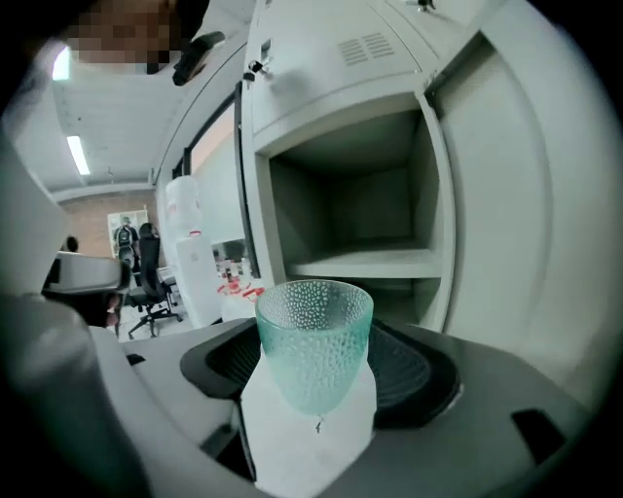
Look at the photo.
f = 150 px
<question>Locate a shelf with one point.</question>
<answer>x=376, y=263</answer>
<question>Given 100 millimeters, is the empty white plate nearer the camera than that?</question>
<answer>I don't see the empty white plate anywhere in the frame.</answer>
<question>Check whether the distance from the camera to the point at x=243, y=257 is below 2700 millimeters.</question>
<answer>Yes</answer>
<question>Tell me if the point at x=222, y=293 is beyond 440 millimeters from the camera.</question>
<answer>Yes</answer>
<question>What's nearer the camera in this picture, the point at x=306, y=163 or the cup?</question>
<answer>The cup</answer>
